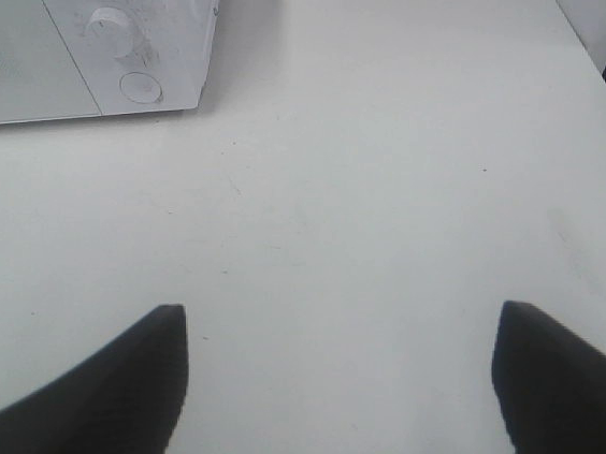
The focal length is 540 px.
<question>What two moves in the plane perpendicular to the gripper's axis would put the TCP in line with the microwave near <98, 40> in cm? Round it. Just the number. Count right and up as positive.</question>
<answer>(-19, 4)</answer>
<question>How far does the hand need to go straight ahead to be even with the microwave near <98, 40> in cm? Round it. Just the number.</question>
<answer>36</answer>
